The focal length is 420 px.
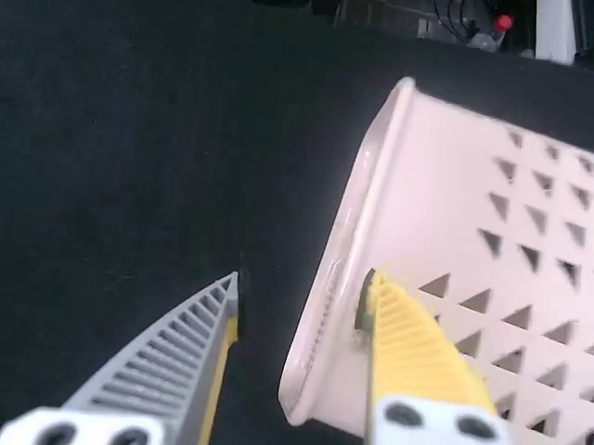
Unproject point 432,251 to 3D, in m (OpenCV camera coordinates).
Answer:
(0.051, 0.012, 0.148)

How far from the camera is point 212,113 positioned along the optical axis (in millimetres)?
227

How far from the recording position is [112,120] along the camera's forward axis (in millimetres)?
222

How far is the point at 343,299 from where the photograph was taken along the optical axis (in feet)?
0.454

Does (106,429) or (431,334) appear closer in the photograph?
(106,429)

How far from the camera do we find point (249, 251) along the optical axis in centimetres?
21.1

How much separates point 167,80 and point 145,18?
41mm

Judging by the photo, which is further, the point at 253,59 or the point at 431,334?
the point at 253,59

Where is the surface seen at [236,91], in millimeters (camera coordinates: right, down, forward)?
(-27, -69, 231)

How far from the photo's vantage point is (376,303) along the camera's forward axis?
0.113 m

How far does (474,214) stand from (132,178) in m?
0.160

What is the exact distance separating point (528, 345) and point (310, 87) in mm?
163

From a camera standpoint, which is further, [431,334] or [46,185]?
[46,185]

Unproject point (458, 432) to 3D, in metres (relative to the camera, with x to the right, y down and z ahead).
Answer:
(0.030, 0.037, 0.074)

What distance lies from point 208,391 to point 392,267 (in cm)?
7.8

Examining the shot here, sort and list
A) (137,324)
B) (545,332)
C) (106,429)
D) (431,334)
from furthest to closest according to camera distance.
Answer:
(137,324)
(545,332)
(431,334)
(106,429)

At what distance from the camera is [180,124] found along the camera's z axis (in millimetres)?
224

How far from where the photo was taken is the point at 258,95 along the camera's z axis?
231 millimetres

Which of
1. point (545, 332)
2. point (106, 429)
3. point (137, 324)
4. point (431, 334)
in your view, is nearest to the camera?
point (106, 429)

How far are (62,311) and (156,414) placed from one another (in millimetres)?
150

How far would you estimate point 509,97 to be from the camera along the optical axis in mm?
242

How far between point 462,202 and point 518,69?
0.141 meters

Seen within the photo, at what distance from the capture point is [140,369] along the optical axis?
8.7cm
